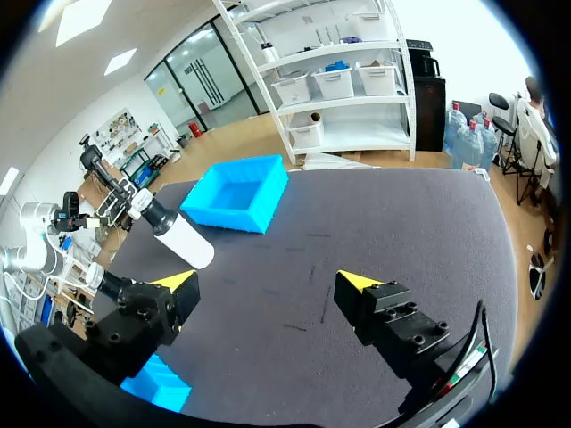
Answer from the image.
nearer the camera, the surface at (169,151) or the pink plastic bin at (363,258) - Pink plastic bin not visible.
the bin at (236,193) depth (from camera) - 49.5 cm.
